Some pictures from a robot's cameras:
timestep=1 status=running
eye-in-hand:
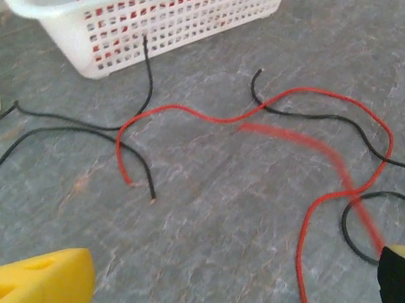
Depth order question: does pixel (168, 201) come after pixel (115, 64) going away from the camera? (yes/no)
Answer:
No.
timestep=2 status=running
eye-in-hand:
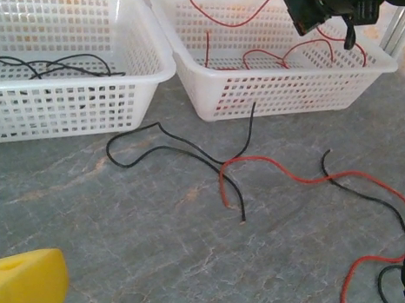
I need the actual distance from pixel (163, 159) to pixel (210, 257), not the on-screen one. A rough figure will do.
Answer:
Around 14 cm.
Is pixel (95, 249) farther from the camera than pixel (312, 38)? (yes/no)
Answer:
No.
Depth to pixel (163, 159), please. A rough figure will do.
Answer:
Around 43 cm.
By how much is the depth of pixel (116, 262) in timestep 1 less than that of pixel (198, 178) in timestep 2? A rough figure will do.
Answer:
16 cm.
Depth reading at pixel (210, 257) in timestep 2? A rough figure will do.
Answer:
Around 34 cm.
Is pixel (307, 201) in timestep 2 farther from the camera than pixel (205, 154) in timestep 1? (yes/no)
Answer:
Yes.
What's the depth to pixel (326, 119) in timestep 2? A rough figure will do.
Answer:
Around 55 cm.
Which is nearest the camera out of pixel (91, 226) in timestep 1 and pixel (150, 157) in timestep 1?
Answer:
Pixel (91, 226) in timestep 1.
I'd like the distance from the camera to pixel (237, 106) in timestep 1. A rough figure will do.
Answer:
Around 35 cm.
